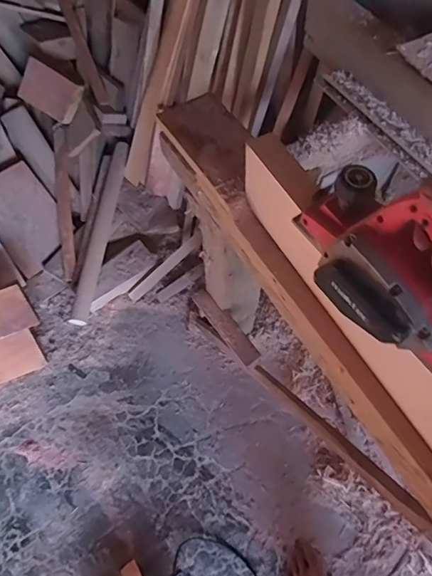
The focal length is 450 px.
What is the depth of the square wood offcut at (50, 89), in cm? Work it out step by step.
Endpoints: (22, 78), (81, 98)
Real size ≈ 19.0 cm
Size in pixels = √((81 − 22)² + (98 − 78)²) = 62 px
Depth = focal length × real size / size in pixels = 450 × 19.0 / 62 = 137.9 cm
